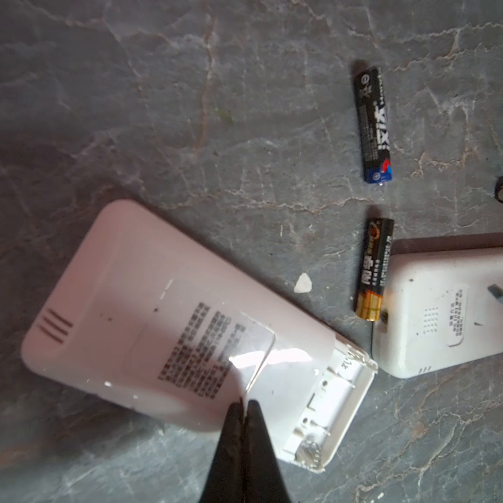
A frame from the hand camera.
How far must the end effector move forward until its tips are level with the battery at (379, 226)? around 5.4 cm
gripper axis vs the battery at (379, 226): inside 3 cm? Reply YES or NO. NO
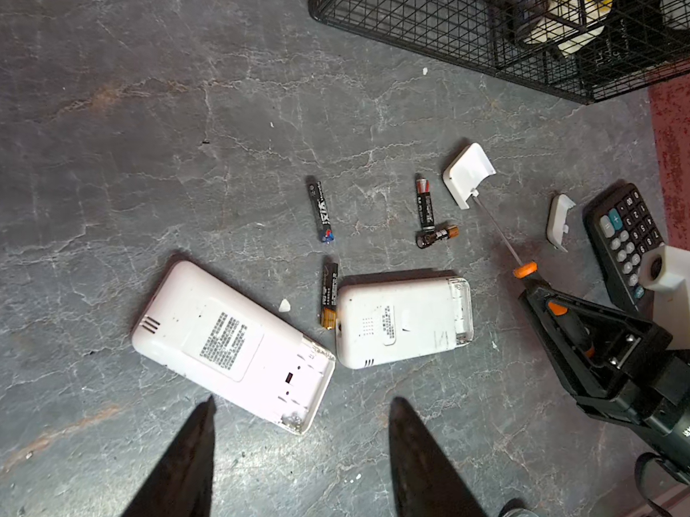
How far must the end effector move forward until its tips are level with the battery at (426, 211)? around 22.8 cm
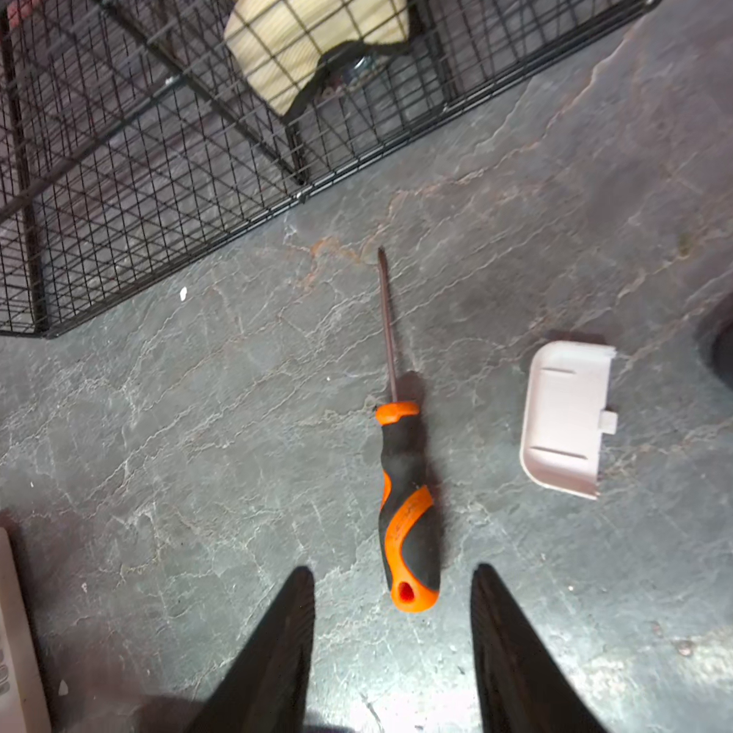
How far must the end effector move forward until its tips are level with the orange-handled screwdriver? around 6.0 cm
